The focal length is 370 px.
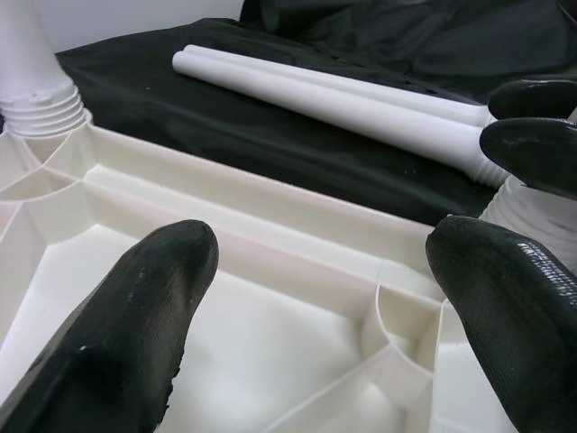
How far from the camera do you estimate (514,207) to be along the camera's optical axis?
178mm

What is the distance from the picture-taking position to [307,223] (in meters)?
0.240

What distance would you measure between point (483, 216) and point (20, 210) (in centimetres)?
26.4

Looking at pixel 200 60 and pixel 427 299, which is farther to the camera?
pixel 200 60

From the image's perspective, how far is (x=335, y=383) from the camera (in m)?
0.177

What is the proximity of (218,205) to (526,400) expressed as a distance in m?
0.217

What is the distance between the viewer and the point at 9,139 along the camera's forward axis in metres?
0.234

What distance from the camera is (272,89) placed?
40.1 centimetres

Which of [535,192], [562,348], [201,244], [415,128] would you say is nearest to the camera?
[562,348]

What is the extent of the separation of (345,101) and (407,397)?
26.8 cm

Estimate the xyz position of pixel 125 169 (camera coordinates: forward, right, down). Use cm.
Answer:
(26.9, -12.3, -3.3)

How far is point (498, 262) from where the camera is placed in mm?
71

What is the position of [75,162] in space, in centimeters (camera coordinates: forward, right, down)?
(25.6, -15.2, -3.6)

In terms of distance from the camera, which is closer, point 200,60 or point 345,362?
point 345,362

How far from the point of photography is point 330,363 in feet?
0.603

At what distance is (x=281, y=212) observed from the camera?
244 mm

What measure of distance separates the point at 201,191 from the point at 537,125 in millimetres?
199

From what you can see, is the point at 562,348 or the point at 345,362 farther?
the point at 345,362

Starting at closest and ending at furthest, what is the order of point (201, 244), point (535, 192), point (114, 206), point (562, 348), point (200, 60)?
point (562, 348), point (201, 244), point (535, 192), point (114, 206), point (200, 60)

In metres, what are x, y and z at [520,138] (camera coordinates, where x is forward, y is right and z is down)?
(0.143, 0.089, -0.029)

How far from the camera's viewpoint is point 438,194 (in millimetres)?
304

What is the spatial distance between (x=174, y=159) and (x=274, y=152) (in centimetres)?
11.3
